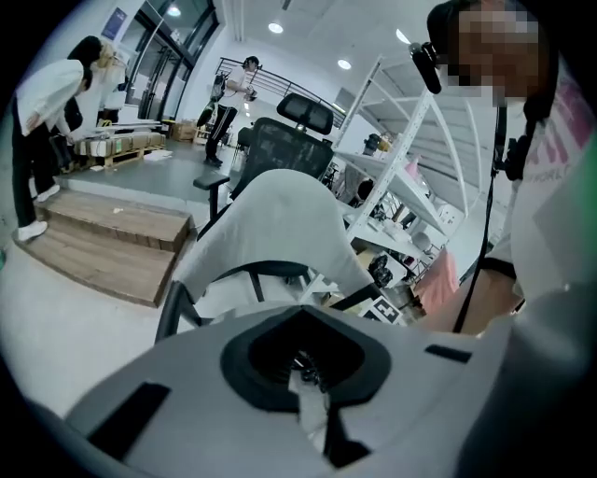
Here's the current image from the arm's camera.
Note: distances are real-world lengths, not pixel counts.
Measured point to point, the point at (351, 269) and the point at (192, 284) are 40.4 cm apart.
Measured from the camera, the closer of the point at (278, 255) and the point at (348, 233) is the point at (278, 255).
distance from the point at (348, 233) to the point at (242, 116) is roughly 622.6 cm
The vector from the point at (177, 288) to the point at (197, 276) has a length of 4.7 cm.
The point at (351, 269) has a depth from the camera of 40.9 cm.
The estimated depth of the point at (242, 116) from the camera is 414.1 cm.
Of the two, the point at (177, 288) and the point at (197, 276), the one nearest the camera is the point at (177, 288).
